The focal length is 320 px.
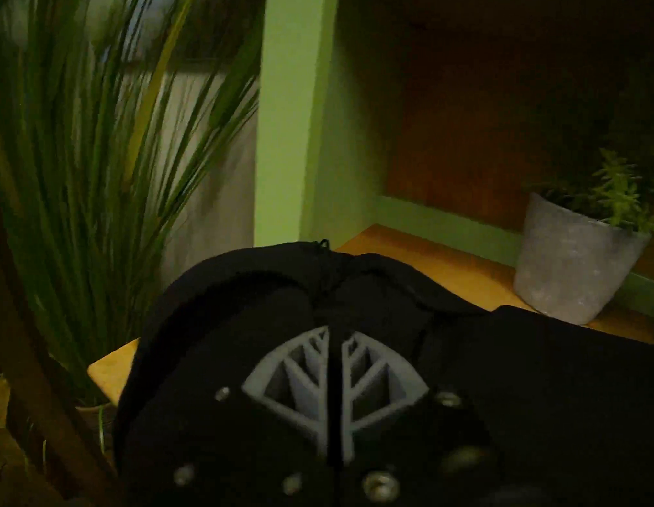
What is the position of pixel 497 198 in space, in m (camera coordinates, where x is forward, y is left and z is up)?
(0.439, -0.249, 0.081)

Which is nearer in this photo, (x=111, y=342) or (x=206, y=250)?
(x=111, y=342)

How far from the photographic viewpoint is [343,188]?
1.261ft

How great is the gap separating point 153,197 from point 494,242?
2.032ft

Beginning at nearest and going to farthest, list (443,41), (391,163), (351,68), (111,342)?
(351,68) → (443,41) → (391,163) → (111,342)

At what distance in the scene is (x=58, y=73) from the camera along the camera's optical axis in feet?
1.105

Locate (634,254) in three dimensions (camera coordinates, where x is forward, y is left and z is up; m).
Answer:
(0.269, -0.315, -0.002)

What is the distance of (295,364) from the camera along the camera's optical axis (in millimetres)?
92

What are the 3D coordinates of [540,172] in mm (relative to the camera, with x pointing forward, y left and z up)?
(395, -291, 109)

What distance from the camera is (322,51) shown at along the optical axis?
20.5 cm

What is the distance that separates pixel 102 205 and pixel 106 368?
1.571 feet

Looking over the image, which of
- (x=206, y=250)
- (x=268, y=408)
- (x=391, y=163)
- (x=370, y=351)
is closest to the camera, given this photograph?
(x=268, y=408)

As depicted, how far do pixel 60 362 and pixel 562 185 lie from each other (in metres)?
1.004

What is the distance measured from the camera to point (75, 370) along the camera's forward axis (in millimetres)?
671

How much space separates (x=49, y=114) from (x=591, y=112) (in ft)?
2.126

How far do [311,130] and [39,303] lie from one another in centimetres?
65.9

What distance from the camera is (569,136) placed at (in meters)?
0.287

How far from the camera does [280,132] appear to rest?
0.240 meters

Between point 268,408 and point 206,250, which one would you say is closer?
point 268,408

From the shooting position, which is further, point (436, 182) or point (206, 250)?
point (206, 250)

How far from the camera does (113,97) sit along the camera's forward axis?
489 millimetres

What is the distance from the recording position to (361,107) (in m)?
0.343

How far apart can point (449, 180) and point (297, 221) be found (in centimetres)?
30.7
